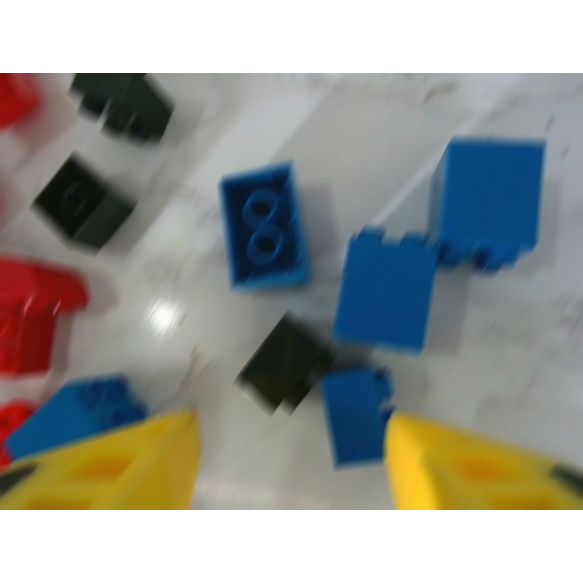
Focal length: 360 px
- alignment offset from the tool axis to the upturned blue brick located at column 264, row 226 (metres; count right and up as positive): -0.013, +0.034
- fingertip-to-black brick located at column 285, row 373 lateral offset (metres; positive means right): -0.003
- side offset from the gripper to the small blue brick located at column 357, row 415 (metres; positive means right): +0.022
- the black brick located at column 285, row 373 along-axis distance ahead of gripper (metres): 0.037
